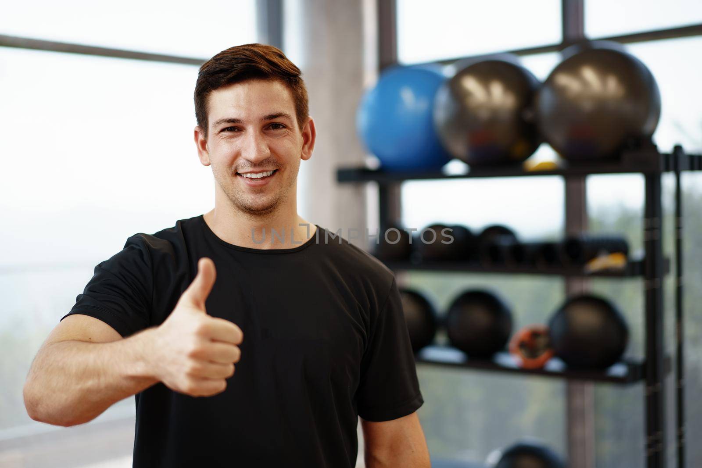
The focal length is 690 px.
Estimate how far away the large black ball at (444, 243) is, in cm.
305.1
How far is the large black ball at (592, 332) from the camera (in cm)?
265.6
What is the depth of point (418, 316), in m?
3.119
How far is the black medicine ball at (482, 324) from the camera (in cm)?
297.3
